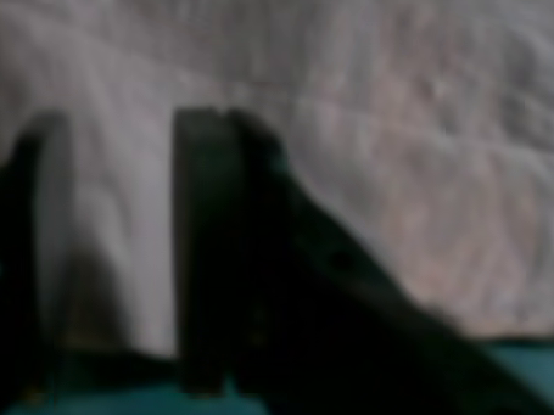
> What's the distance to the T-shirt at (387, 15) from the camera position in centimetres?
approximately 22.8 centimetres
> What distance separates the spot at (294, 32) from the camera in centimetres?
approximately 20.6 centimetres
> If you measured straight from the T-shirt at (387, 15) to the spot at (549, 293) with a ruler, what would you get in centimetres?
approximately 11.3 centimetres
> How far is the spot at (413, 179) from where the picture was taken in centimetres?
approximately 22.6 centimetres
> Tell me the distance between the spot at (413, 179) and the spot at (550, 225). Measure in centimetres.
approximately 6.4 centimetres
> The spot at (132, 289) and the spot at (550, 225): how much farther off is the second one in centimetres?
approximately 9.6 centimetres
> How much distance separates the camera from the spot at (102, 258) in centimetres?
approximately 15.8 centimetres
